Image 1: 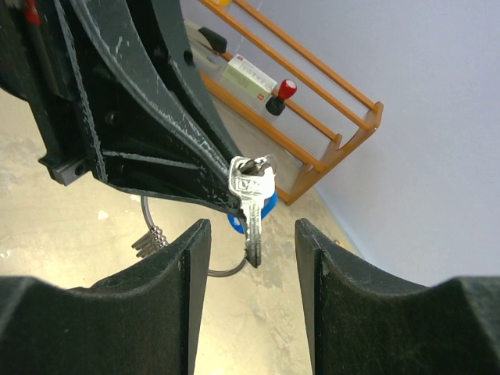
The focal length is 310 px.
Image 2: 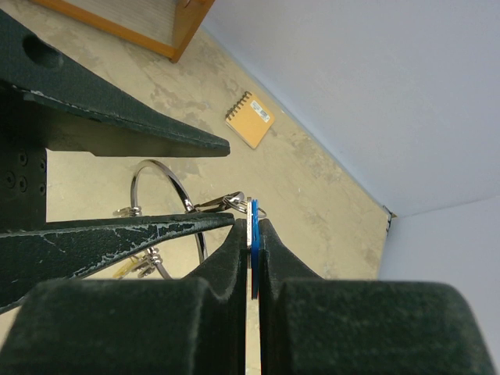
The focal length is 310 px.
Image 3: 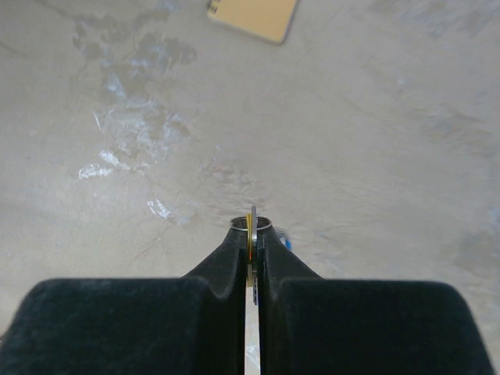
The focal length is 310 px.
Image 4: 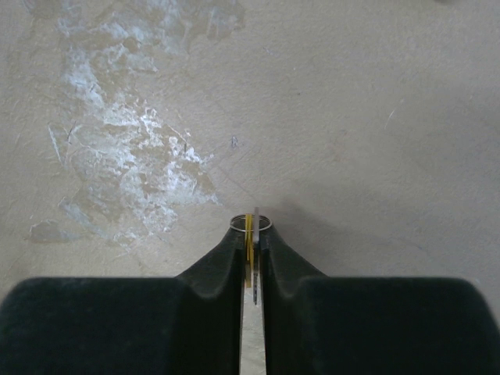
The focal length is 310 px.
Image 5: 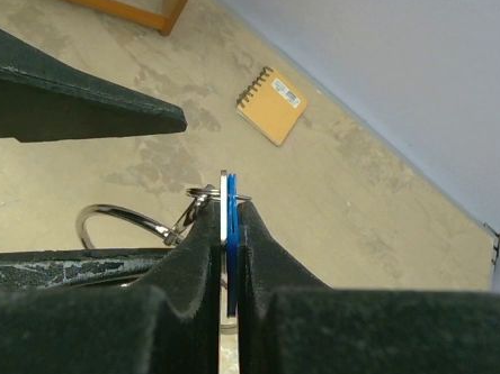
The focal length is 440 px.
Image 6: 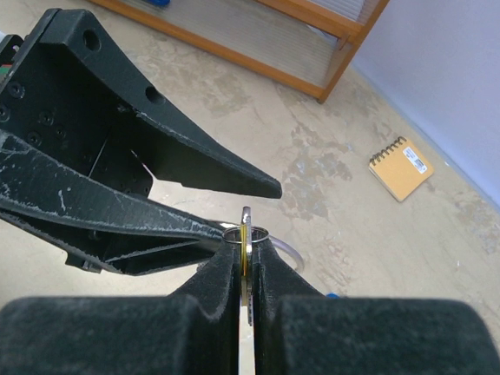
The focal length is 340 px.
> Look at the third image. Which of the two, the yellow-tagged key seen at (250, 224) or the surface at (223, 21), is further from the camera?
The surface at (223, 21).
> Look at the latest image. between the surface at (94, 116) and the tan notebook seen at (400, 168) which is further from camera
The tan notebook seen at (400, 168).
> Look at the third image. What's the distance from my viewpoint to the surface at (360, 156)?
Approx. 12.5 in.
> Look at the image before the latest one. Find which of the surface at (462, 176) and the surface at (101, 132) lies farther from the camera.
The surface at (462, 176).
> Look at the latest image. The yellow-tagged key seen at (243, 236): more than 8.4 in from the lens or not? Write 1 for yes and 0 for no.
0
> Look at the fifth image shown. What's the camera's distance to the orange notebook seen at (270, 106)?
Approx. 24.6 in.
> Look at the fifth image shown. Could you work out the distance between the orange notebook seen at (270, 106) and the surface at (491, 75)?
Approx. 12.0 in.
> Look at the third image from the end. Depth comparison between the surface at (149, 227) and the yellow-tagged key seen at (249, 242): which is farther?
The surface at (149, 227).
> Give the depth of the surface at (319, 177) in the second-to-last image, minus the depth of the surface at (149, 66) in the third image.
12.8 in.
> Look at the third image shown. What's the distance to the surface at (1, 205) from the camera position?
Approx. 11.6 in.
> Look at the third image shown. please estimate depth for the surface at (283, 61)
Approx. 12.6 in.
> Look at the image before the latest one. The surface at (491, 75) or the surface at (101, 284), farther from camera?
The surface at (491, 75).
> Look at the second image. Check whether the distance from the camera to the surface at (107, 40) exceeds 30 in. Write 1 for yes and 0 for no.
0
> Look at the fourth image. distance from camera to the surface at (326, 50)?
Approx. 5.5 in.
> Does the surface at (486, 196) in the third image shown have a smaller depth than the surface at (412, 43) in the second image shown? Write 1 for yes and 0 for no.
1
